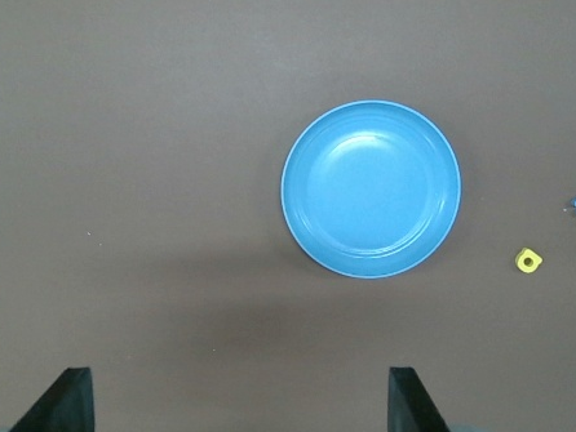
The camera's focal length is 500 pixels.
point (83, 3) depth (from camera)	53.9 centimetres.
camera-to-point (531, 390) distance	61.5 centimetres.
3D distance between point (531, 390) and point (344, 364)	22.7 centimetres.
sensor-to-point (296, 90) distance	55.8 centimetres.
